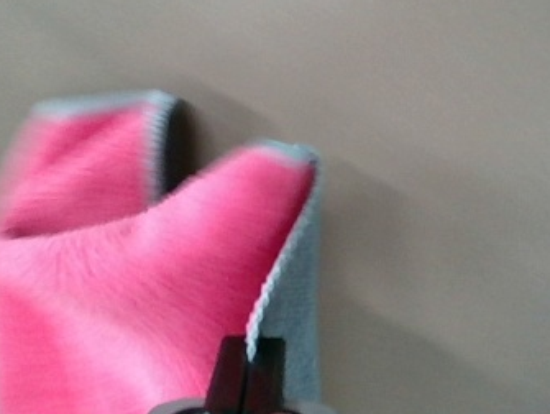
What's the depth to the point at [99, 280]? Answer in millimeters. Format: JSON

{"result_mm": 192}

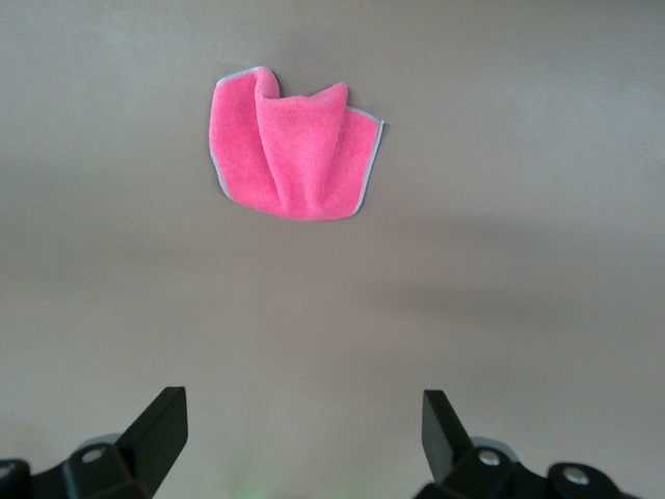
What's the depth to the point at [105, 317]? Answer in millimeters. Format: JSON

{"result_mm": 557}

